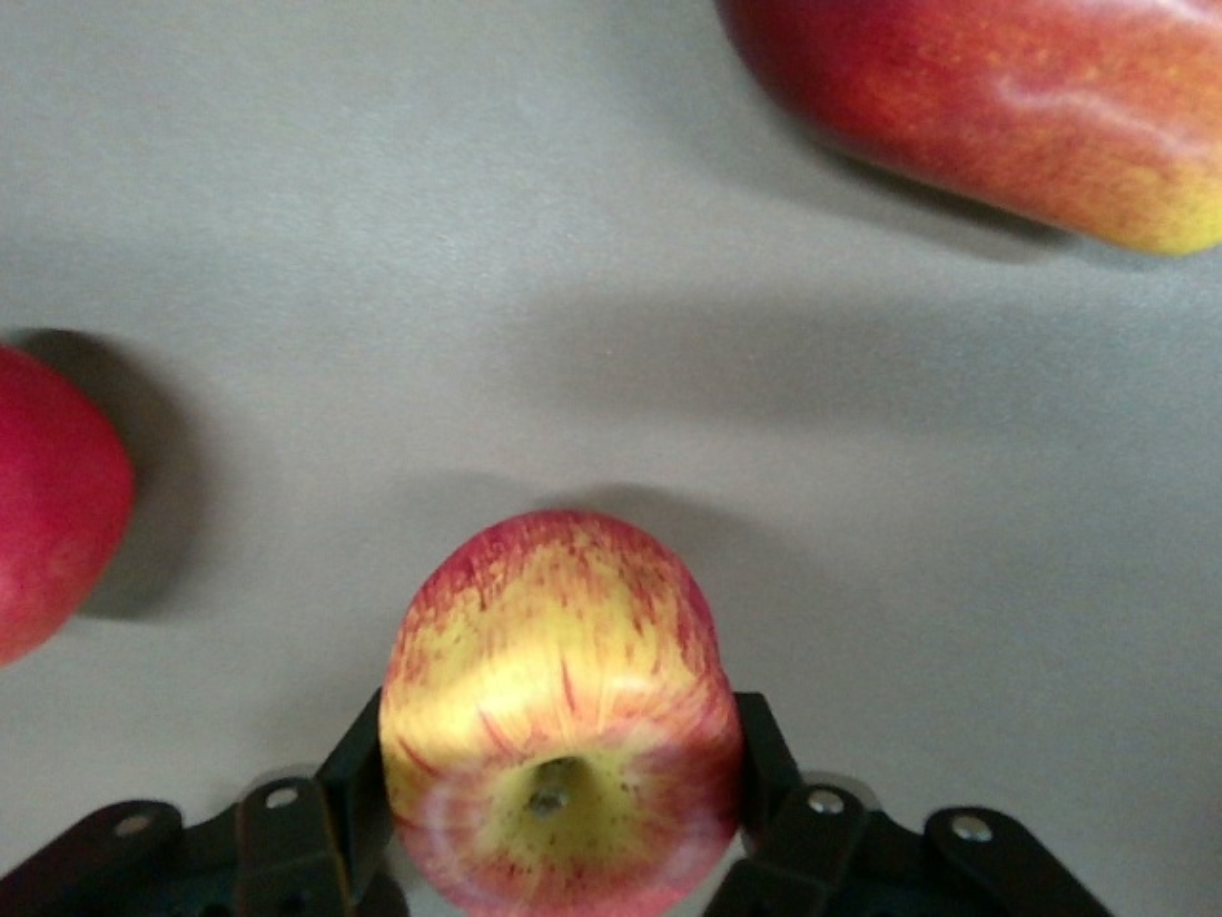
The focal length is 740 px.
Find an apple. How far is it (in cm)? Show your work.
Location: (562, 734)
Edge pixels: (380, 713), (736, 713)
Span in the image = 736 − 380 = 356 px
True span ≈ 6.1 cm
Distance from the camera = focal length × true span / span in the image = 740 × 6.1 / 356 = 12.7 cm
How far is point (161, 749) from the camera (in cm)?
21.7
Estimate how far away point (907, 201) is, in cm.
17.3
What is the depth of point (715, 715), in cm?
12.4
